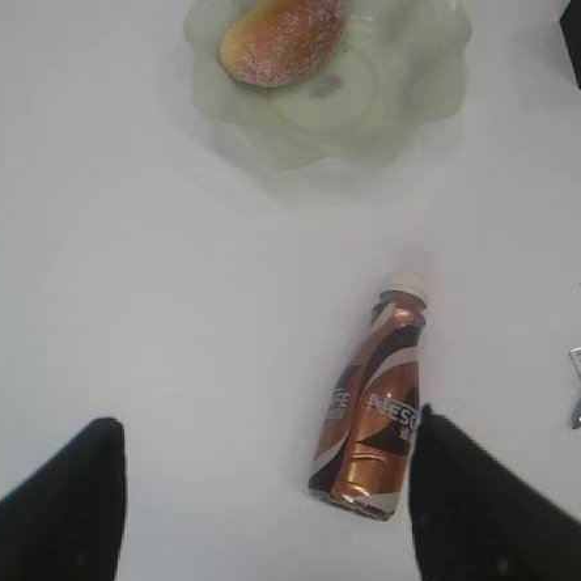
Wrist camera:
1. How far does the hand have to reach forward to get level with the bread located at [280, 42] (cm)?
Something like 42.3 cm.
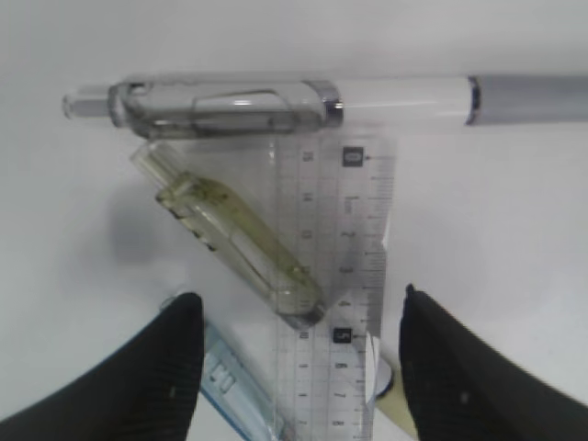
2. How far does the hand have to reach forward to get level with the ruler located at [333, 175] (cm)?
Something like 1.1 cm.
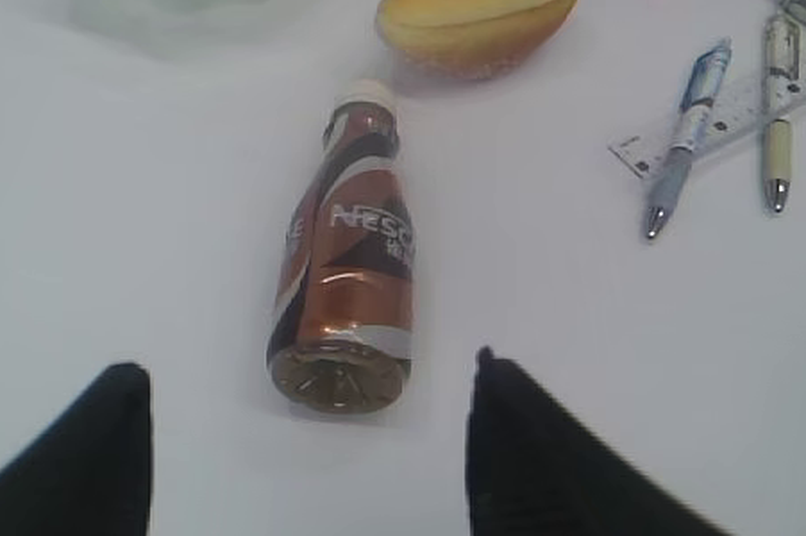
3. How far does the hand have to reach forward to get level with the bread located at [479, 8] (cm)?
Something like 34.8 cm.
